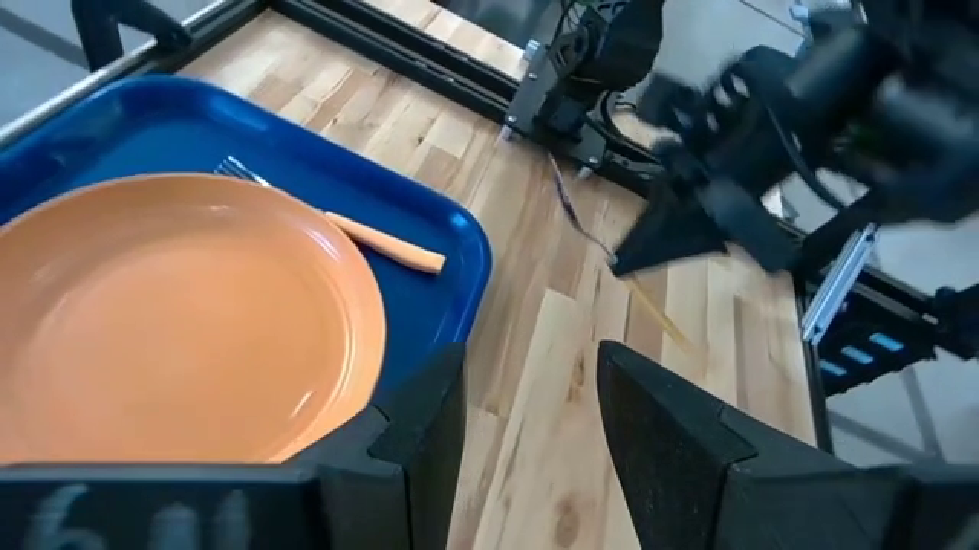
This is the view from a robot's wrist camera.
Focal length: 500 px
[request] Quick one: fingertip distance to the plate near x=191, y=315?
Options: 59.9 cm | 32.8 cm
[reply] 32.8 cm
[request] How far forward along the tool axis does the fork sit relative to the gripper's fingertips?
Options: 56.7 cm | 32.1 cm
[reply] 32.1 cm
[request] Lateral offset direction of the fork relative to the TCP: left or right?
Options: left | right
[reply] left
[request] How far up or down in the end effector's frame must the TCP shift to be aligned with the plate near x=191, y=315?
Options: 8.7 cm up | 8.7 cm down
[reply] 8.7 cm down
